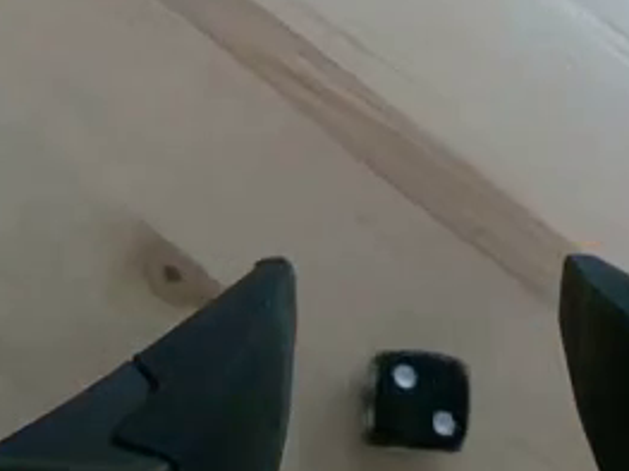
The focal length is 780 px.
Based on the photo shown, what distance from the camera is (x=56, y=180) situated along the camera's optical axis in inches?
4.98

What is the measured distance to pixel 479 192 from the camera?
134 millimetres

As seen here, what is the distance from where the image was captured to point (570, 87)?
14.2 cm

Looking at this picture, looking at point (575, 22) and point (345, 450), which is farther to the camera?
point (575, 22)

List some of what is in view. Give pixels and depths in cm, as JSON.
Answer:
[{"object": "small black die", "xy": [419, 400], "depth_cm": 11.3}]

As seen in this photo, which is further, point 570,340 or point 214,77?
point 214,77

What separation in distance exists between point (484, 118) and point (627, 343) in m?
0.064

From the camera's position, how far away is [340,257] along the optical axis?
12.8 cm

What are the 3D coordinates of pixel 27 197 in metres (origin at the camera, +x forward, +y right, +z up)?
(0.125, -0.045, 0.006)

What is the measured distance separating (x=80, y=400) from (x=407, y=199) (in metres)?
0.074

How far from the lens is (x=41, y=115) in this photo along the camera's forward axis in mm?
129

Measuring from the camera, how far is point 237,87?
0.135 meters

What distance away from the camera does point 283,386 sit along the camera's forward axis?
0.321 ft

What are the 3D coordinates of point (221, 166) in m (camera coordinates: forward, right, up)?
(0.130, -0.015, 0.012)

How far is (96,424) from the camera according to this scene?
66 mm

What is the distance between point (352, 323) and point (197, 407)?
0.193 ft

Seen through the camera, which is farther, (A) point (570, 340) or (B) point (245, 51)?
(B) point (245, 51)

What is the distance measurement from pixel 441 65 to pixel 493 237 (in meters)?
0.033
